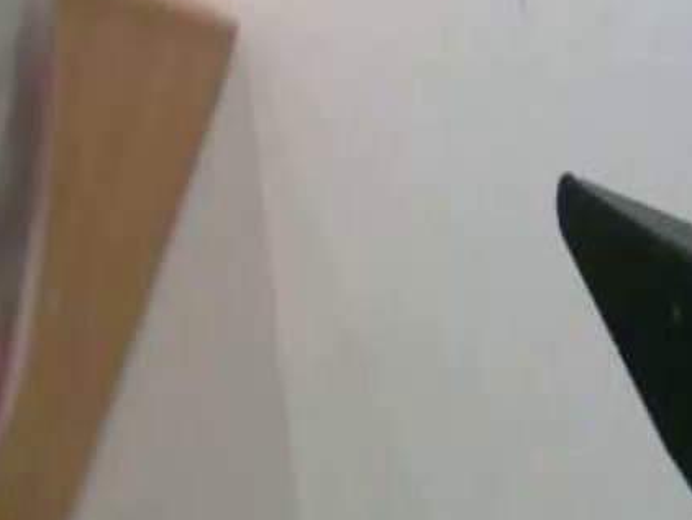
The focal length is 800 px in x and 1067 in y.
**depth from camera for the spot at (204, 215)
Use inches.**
The camera is 23.8 in from the spot at (204, 215).

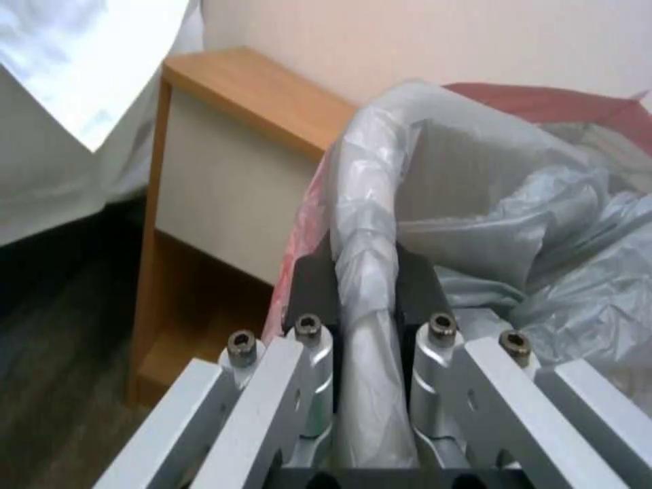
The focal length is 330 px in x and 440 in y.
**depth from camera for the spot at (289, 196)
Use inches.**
The camera is 15.7 in from the spot at (289, 196).

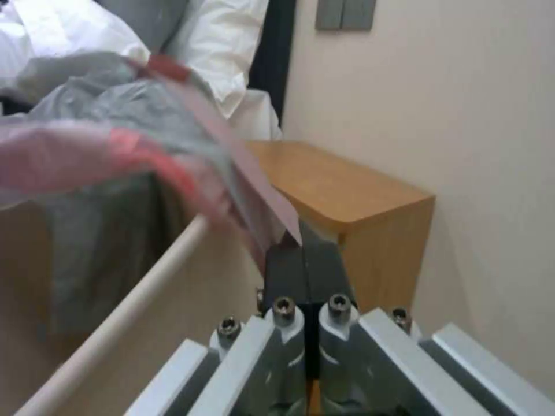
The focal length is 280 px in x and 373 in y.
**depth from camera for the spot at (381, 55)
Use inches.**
The camera is 25.0 in from the spot at (381, 55).

